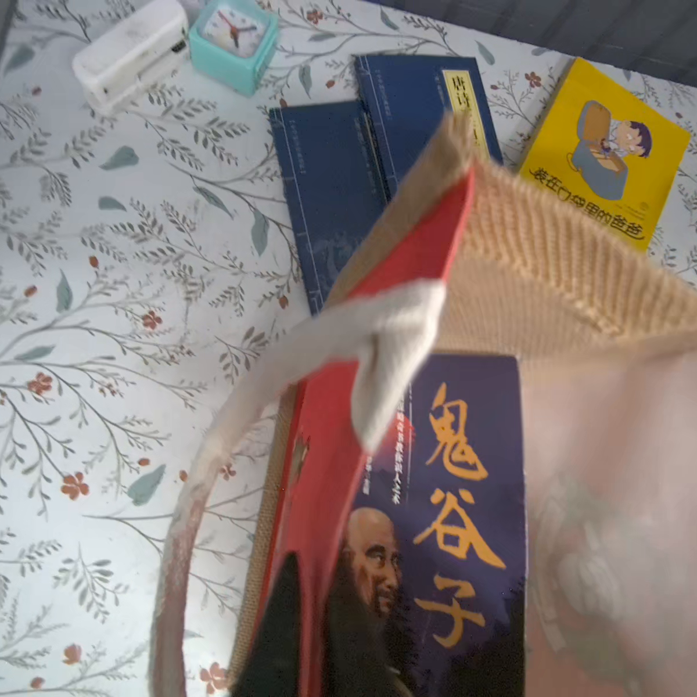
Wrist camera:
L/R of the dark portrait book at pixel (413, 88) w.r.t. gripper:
Right.
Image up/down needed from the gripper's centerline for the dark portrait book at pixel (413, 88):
Up.
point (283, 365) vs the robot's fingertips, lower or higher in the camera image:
Higher.
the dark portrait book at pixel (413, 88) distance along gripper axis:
37 cm.
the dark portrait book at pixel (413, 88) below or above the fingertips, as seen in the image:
Above.
